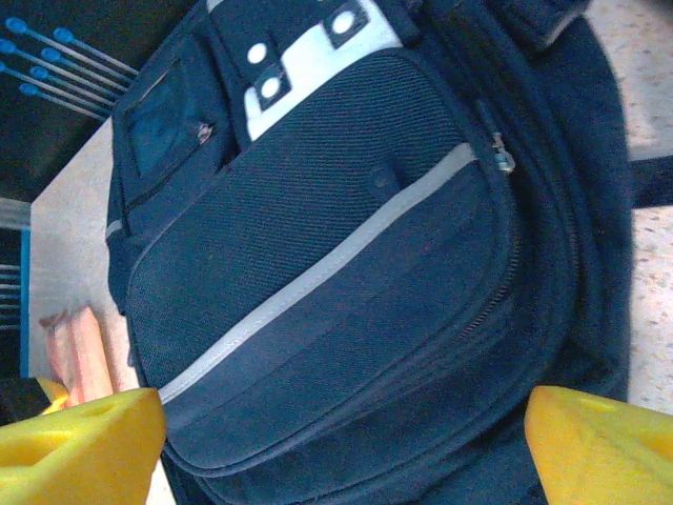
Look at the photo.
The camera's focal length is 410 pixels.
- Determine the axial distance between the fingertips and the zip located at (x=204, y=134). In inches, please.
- Something like 9 in.
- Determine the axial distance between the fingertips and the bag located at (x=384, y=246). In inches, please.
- Something like 3 in.
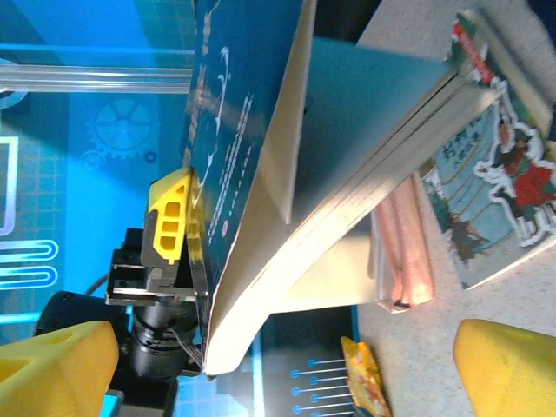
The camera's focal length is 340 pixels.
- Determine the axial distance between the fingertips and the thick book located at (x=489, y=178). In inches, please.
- Something like 9 in.
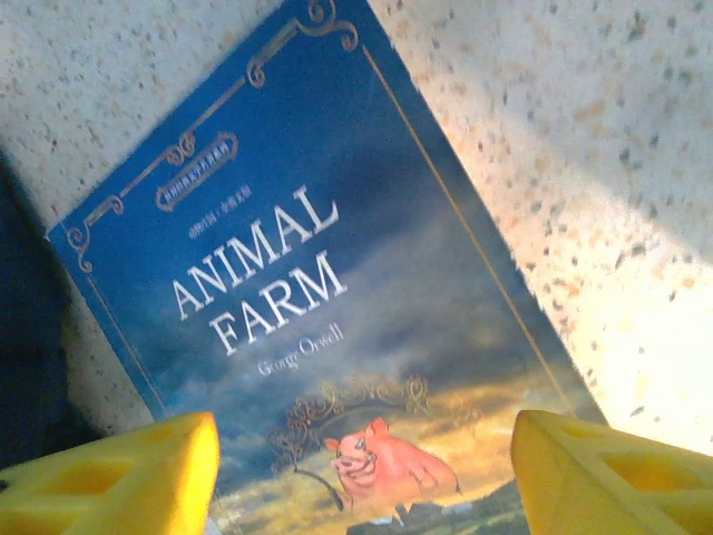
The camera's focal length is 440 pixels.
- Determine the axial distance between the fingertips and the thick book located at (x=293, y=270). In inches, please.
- Something like 2 in.
